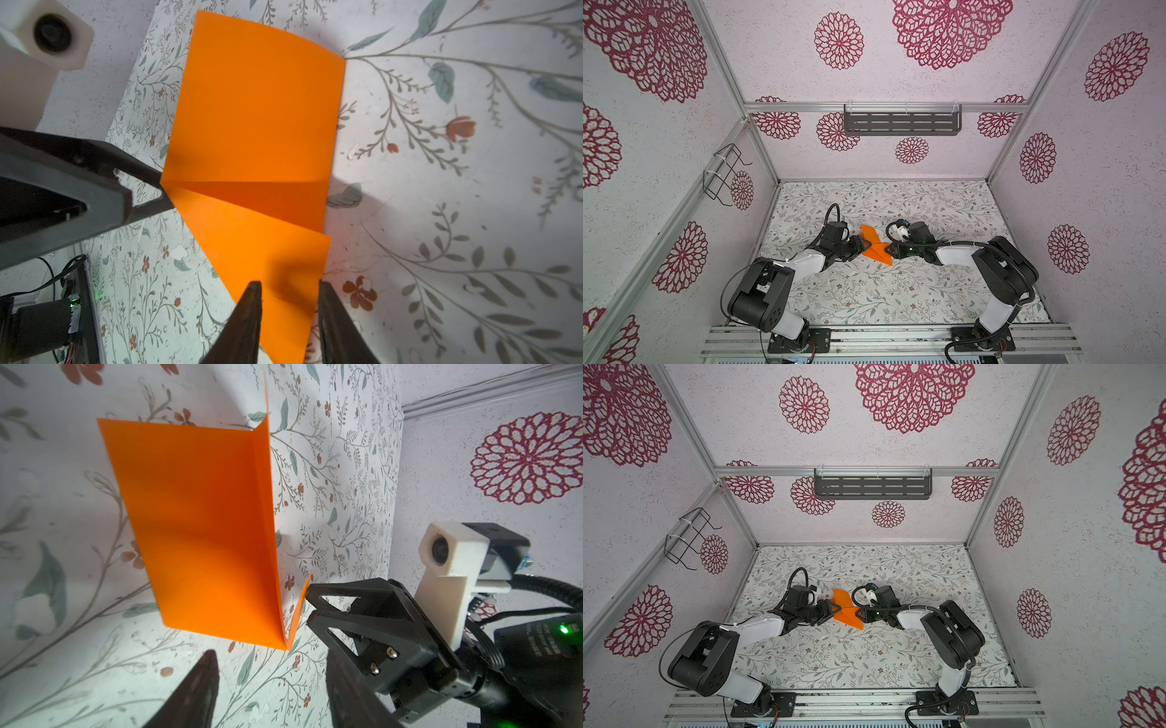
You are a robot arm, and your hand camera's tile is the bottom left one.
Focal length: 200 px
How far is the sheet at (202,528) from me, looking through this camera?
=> 11.6 cm
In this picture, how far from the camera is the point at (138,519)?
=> 10.3 cm
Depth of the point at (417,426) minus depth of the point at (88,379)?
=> 56.4 cm
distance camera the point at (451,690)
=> 13.9 cm
